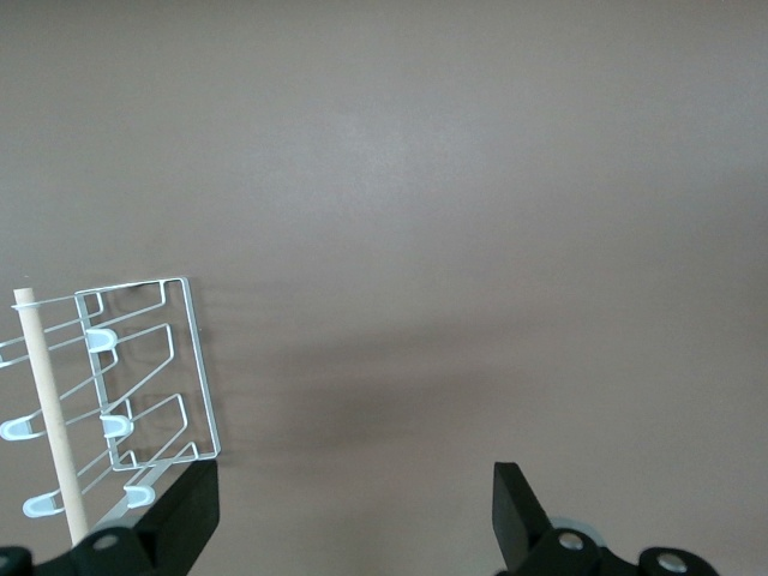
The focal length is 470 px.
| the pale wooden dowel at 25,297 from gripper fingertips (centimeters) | 34.4 |
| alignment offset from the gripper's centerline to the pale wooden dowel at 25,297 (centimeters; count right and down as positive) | -27.5, -4.2 |
